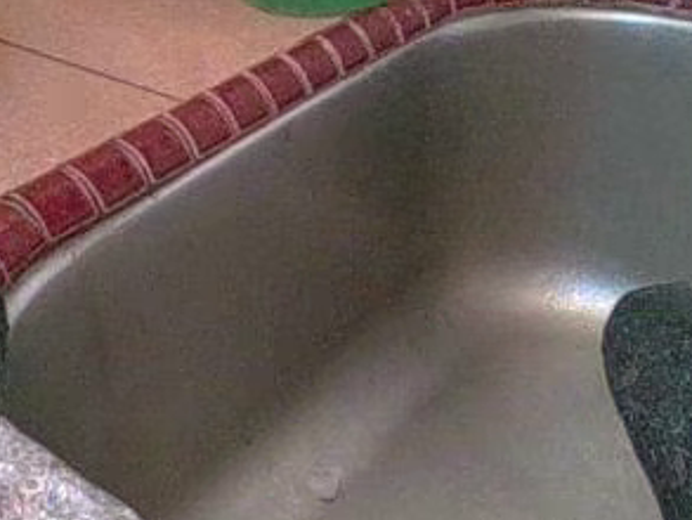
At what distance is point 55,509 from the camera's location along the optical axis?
132 mm

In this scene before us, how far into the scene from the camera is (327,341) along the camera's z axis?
0.38m

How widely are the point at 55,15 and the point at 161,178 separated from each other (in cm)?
12.8

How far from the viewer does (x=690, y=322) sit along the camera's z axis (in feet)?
0.30

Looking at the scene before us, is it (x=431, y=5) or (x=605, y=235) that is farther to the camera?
(x=605, y=235)

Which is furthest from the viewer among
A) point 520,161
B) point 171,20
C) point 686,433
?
point 520,161

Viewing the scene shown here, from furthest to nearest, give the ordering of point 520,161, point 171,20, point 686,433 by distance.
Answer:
point 520,161, point 171,20, point 686,433

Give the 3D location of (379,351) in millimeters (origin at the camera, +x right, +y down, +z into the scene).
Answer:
(13, 39, 408)

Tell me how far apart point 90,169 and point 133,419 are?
82mm

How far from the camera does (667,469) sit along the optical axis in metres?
0.09

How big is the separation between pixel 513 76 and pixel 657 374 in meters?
0.32

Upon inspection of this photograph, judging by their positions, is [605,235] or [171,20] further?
[605,235]

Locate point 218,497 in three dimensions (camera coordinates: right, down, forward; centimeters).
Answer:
(-4.7, 8.7, 34.6)

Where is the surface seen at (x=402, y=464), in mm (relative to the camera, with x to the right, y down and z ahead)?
(21, 81, 382)

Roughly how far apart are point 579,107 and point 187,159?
0.19m

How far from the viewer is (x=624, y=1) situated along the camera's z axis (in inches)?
15.50

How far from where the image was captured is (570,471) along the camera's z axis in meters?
0.38

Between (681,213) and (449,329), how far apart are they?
0.350 feet

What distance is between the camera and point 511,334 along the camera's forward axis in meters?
0.44

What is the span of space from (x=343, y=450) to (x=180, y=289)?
0.389 feet

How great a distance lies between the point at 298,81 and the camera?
327 millimetres

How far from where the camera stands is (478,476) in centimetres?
38.0
